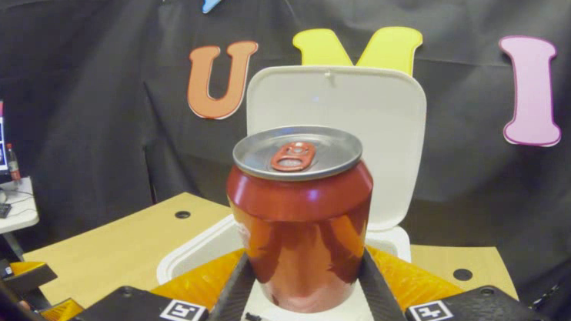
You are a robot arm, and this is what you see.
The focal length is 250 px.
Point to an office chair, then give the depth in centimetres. Office chair not visible.
How far back from the lens is the spot at pixel column 444, row 25? 42.4 centimetres.
Find the raised lid and give the pixel. column 345, row 111
Quick one: the spot at pixel column 217, row 108 nearer the lens than the spot at pixel column 312, row 234? (yes/no) No.
